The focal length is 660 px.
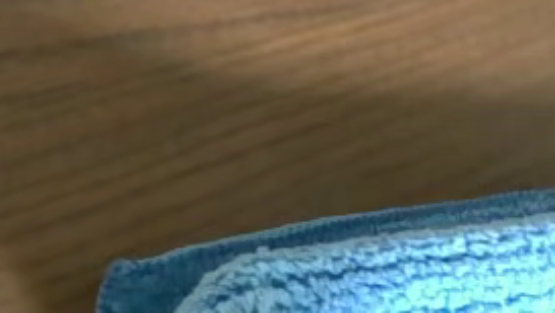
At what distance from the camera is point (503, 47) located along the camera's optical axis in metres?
0.241

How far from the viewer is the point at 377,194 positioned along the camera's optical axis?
20.2 cm

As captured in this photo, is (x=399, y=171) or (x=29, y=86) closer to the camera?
(x=29, y=86)

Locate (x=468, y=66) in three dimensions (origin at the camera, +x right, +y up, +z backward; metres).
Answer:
(0.064, 0.031, -0.231)

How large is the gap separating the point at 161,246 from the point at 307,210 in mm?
45

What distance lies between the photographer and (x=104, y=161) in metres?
0.164

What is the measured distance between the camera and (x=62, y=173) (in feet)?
0.520

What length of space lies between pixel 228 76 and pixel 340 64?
39 millimetres

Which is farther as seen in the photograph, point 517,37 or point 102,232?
point 517,37

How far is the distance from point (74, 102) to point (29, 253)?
3.9cm

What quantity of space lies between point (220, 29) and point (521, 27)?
12.1 centimetres

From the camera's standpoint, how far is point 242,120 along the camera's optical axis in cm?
18.6

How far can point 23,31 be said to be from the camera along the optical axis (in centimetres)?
16.1

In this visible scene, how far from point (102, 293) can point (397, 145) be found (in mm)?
103

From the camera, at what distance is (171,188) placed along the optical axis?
0.171 metres

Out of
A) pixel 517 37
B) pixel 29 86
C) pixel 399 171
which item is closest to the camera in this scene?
pixel 29 86

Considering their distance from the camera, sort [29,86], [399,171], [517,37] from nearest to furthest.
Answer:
[29,86], [399,171], [517,37]

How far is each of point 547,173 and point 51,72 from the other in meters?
0.170

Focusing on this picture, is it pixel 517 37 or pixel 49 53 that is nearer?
pixel 49 53

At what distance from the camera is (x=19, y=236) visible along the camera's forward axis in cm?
15.1

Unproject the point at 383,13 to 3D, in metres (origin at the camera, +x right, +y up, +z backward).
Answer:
(0.034, 0.046, -0.218)

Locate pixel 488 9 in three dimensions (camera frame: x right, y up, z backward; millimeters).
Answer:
(74, 52, -242)

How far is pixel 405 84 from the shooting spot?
216 mm
